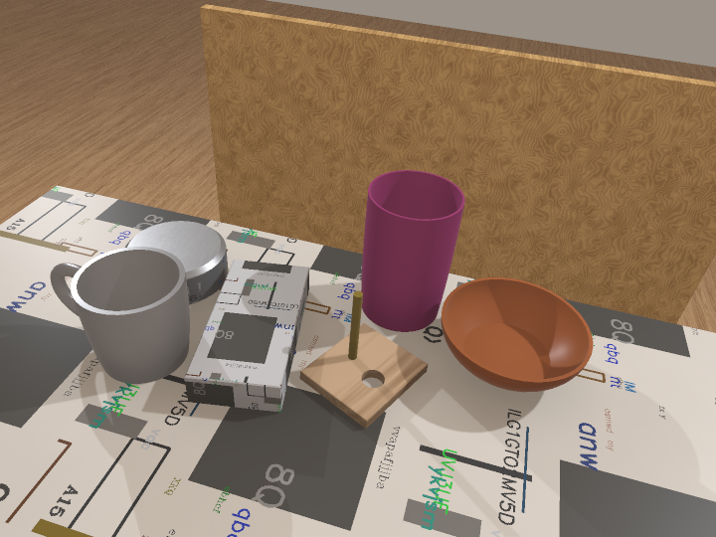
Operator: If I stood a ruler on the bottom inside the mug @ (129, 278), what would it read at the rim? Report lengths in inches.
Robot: 2.7
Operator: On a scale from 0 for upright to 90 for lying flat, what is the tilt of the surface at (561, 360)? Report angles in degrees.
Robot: 47
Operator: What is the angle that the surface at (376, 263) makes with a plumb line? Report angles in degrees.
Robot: 1
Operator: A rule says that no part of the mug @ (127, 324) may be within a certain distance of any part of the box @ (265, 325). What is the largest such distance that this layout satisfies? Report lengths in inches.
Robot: 0.4
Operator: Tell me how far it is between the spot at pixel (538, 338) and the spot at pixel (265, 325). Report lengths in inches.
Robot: 8.7
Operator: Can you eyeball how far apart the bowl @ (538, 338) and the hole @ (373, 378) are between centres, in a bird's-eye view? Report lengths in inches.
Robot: 4.4
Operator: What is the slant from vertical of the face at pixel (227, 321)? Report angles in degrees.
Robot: 90
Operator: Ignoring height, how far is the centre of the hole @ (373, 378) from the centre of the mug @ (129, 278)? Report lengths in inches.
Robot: 6.9
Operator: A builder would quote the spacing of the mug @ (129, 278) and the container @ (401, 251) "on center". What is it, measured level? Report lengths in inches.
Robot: 8.3
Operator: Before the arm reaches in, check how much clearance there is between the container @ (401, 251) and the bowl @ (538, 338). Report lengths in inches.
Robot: 0.3
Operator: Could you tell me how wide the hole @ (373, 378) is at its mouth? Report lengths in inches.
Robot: 0.7
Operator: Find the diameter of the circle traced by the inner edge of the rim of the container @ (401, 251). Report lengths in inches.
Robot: 2.8
